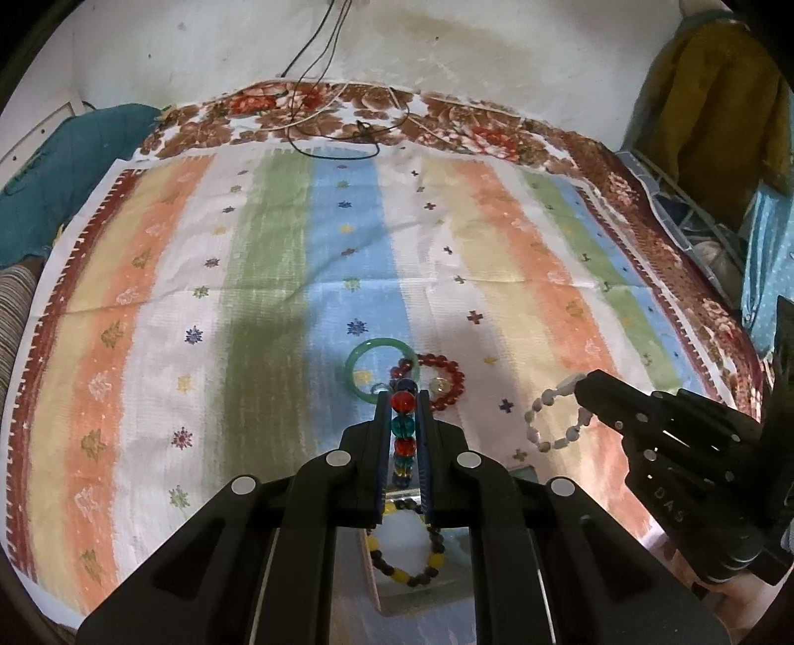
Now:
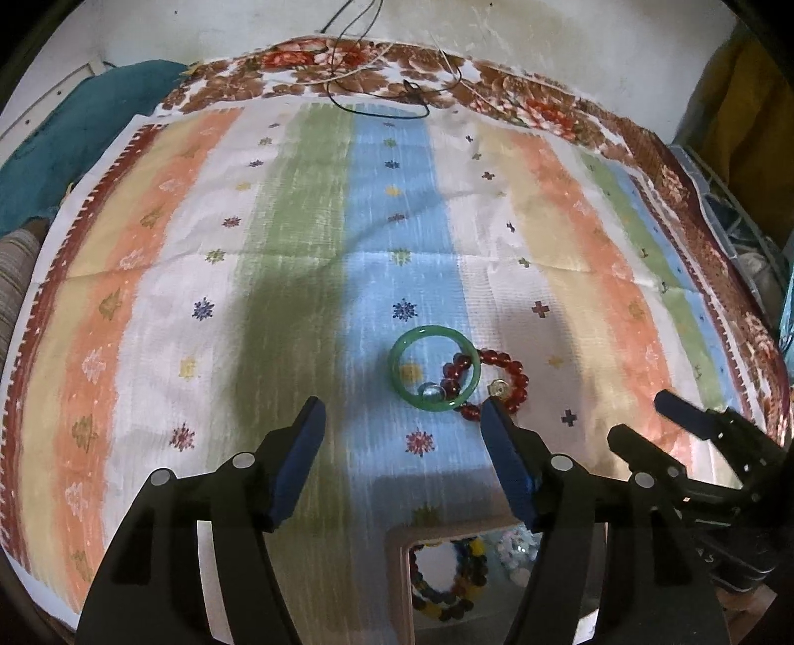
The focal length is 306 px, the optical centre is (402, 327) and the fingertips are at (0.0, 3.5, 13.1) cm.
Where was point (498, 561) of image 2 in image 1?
[453, 536]
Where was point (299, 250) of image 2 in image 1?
[269, 284]
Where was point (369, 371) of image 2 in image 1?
[329, 378]
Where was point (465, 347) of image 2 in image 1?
[407, 353]
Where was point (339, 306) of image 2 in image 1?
[303, 328]
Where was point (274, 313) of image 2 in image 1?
[252, 337]
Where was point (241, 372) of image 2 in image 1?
[228, 385]
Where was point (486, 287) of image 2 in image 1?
[425, 303]
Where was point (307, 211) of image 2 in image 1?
[274, 251]
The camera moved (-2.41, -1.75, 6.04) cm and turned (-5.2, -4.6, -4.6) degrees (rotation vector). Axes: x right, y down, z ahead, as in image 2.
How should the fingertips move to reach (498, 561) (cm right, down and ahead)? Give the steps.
Match in image 1: (453, 536)
Lens distortion: too large to triangulate
Estimated depth ≈ 17.7 cm
Right of the camera ≈ 7.5 cm
Down from the camera ≈ 18.2 cm
Offset = (right, down, depth) − fingertips = (7.5, 18.2, 17.7) − (0.0, 3.5, 13.1) = (7.5, 14.7, 4.6) cm
If I closed now, would that point be between the fingertips? no
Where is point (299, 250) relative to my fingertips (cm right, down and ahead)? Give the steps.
Match in image 1: (269, 284)
Lens distortion: small
Without the rotation = (269, 284) rotated by (5.2, 4.6, 4.6) degrees = (300, 248)
Shift in y = 248 − 250 = -2 px, too small to triangulate
Estimated depth ≈ 28.4 cm
Right of the camera ≈ -10.2 cm
Down from the camera ≈ -7.7 cm
Offset = (right, down, depth) − fingertips = (-10.2, -7.7, 28.4) − (0.0, 3.5, 13.1) = (-10.2, -11.2, 15.3) cm
If I closed now, would that point be between the fingertips? no
